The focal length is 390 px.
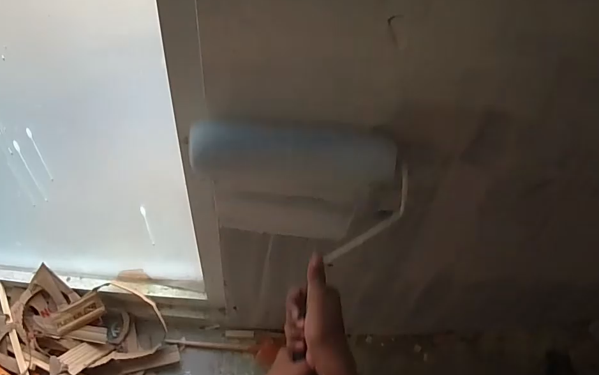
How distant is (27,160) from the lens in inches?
22.17

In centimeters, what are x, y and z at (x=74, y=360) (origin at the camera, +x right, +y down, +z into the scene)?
(-52.1, 40.2, 73.9)

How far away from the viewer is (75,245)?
0.78 m

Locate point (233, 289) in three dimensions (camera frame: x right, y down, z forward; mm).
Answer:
(-133, 206, 767)

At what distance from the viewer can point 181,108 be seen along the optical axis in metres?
0.46

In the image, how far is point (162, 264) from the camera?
828mm

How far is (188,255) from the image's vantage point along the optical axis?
0.76 meters

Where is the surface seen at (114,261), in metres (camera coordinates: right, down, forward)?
(-0.430, 0.168, 0.830)

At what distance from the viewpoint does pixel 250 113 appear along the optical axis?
432 millimetres

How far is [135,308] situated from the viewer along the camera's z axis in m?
0.84

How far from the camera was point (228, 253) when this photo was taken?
2.183ft

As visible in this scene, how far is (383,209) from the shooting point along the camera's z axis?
22.78 inches
